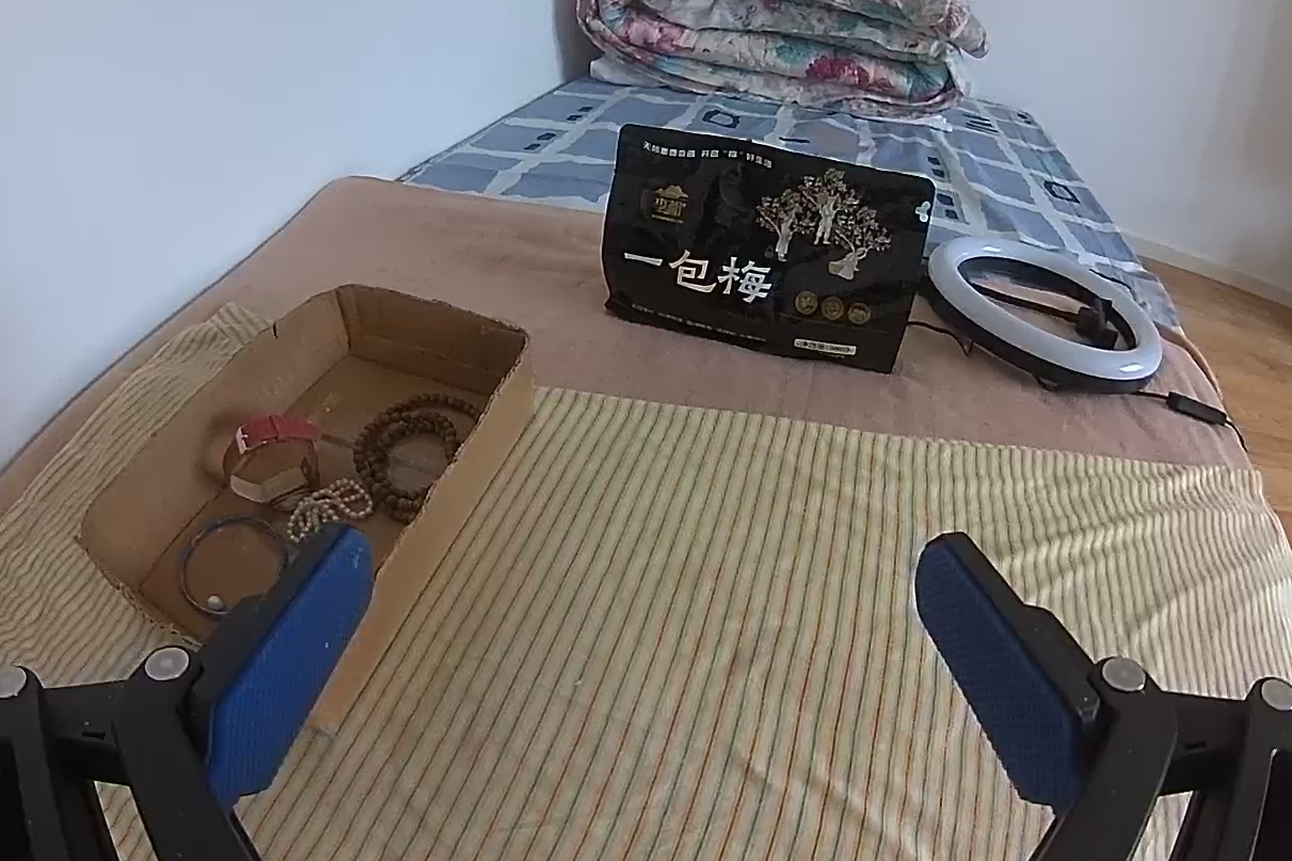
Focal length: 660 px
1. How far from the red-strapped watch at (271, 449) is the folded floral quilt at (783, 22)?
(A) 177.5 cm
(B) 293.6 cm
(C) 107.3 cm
(C)
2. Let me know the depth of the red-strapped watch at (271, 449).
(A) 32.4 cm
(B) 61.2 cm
(A)
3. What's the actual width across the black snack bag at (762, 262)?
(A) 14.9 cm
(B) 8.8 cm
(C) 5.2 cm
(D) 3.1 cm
(A)
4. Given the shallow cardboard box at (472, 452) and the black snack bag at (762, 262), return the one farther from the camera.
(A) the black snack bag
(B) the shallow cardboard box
(A)
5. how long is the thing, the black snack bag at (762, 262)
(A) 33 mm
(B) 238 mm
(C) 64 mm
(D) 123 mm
(B)
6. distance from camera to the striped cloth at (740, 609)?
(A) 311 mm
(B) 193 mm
(A)
